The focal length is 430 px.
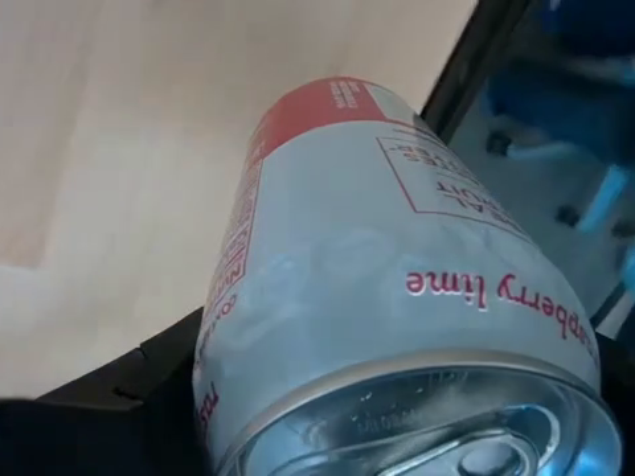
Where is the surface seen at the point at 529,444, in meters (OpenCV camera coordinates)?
(0.033, 0.032, 0.065)

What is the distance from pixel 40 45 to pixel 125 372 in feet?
0.498

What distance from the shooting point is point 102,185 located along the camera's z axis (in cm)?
19.0

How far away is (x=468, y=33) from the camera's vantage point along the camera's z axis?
19.3 centimetres

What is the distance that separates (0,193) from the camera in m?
0.183

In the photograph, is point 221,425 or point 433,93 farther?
point 433,93

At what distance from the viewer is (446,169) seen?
7.9cm

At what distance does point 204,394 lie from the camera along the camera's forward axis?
0.217 ft

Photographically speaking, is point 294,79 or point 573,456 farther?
point 294,79

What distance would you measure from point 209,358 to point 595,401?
5.7cm

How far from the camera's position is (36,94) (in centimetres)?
16.9

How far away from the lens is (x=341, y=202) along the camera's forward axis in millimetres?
70

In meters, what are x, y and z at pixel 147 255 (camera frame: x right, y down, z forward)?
(-0.082, 0.009, 0.210)

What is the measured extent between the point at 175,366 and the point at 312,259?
0.029 metres

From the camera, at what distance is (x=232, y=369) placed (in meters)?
0.062

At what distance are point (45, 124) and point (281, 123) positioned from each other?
12.1 cm

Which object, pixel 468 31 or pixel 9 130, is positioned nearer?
pixel 9 130
